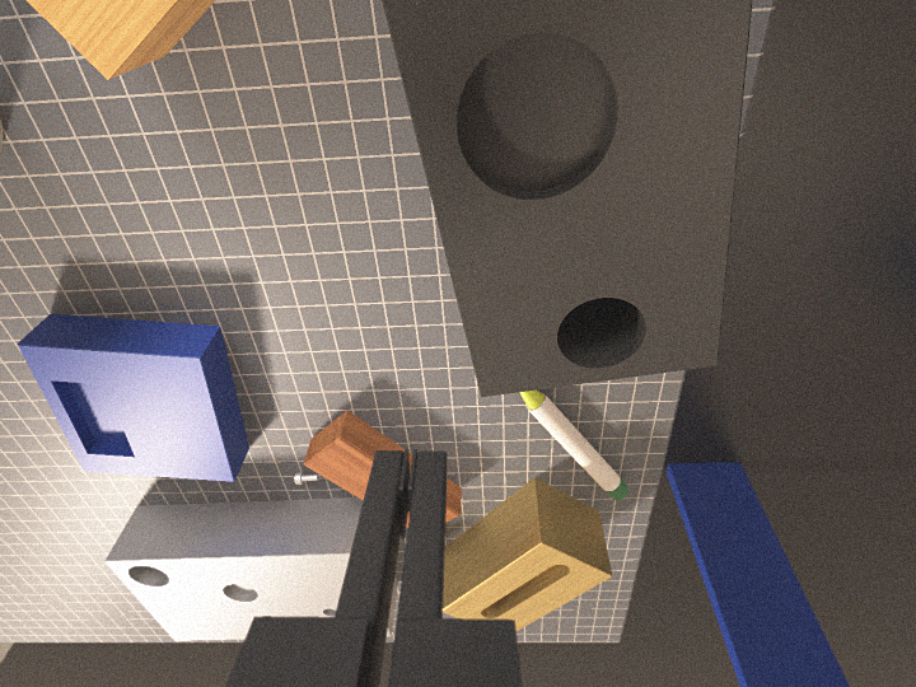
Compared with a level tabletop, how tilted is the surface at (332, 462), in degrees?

0

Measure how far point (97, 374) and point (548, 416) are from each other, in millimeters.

230

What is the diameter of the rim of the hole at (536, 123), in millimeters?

41

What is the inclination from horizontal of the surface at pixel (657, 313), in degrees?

0

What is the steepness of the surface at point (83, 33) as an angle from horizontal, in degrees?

0

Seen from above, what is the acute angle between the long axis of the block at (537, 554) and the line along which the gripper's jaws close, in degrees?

55

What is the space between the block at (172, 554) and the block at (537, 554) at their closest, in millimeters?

41

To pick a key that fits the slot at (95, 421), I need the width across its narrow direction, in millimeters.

26

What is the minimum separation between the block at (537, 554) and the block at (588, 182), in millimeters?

145

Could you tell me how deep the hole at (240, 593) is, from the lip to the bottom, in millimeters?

6

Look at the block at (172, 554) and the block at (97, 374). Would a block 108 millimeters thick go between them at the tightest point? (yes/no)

No.

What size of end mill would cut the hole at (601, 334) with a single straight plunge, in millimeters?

29

